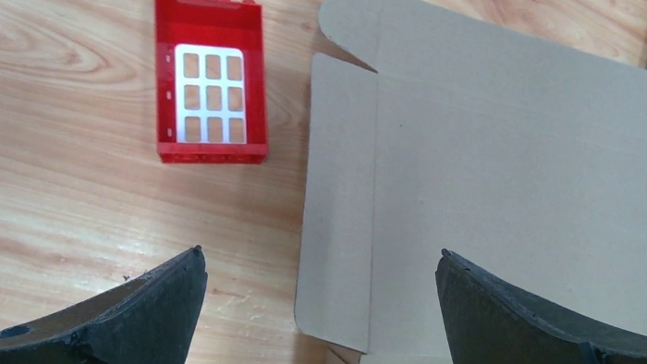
For a grab at the centre of this view, which way would the grab be too far relative to the cardboard near column 488, row 156, left or right?
Left

Would the small red box near column 207, row 28 have to move leftward in the picture to reach its centre?
No

